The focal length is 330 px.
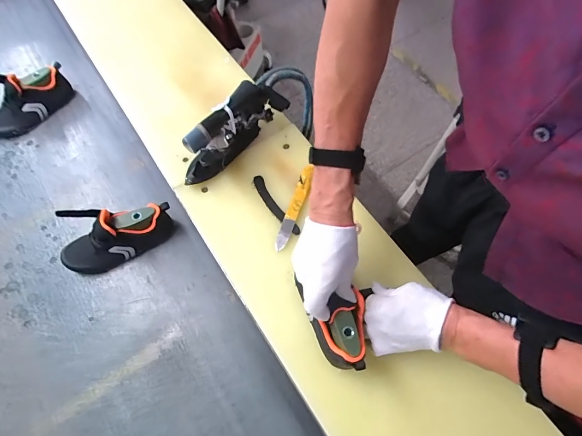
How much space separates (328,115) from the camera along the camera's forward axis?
39.1cm

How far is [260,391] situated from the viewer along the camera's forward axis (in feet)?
1.776

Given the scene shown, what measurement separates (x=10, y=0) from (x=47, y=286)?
1.030 meters

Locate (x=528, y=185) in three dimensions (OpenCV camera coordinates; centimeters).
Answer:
(21.4, -2.9, 30.1)

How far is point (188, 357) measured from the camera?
1.815 ft

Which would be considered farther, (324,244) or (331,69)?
(324,244)

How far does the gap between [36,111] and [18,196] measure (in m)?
0.205

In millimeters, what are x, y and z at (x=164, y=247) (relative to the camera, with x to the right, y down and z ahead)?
(-241, 57, 638)

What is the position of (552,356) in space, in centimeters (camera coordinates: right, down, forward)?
(24.9, 13.2, 31.9)

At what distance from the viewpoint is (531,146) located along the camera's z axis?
0.264 metres

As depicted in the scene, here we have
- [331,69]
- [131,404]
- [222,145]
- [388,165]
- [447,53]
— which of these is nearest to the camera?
[331,69]

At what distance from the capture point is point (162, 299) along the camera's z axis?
59.1 centimetres

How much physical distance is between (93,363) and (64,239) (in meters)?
0.245

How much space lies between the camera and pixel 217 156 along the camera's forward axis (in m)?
0.581

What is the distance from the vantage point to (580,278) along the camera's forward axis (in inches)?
15.04

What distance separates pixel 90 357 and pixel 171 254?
210mm

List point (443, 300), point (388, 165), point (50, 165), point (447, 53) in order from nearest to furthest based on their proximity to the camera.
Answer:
point (443, 300), point (50, 165), point (388, 165), point (447, 53)

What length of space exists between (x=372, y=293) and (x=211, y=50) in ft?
2.155

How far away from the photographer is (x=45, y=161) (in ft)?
2.399

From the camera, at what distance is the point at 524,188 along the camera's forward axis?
0.309 m

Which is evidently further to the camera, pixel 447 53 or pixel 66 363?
pixel 447 53

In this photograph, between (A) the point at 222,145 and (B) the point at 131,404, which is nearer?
(B) the point at 131,404

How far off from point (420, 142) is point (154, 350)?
1.430 m
